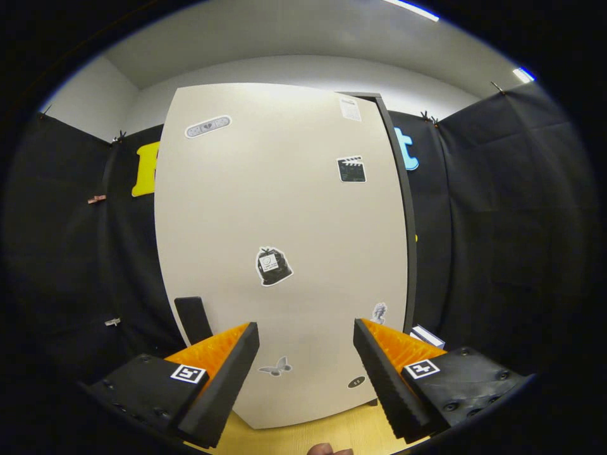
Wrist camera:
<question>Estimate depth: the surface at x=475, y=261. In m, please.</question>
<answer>0.799</answer>
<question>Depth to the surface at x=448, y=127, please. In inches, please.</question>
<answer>35.0</answer>
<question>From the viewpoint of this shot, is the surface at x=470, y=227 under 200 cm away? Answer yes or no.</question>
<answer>Yes</answer>
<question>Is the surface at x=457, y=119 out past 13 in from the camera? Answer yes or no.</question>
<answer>Yes</answer>
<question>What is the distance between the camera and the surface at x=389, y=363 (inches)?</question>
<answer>3.1</answer>
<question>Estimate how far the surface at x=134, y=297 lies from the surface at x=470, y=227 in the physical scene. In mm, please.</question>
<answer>1755</answer>
